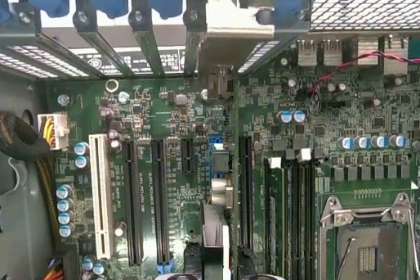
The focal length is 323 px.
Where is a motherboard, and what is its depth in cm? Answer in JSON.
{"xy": [178, 110], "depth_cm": 23.0}
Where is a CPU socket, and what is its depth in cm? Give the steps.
Location: (370, 253)
Opposite edges: (318, 255), (416, 251)
Size in the image = sqrt((416 - 318)^2 + (255 - 251)^2) = 98 px
Physical size: about 7.8 cm
Distance = focal length * physical size / size in the image = 323 * 7.8 / 98 = 25.7 cm
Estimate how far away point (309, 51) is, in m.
0.216
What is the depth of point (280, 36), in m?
0.130
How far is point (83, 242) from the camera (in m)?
0.229
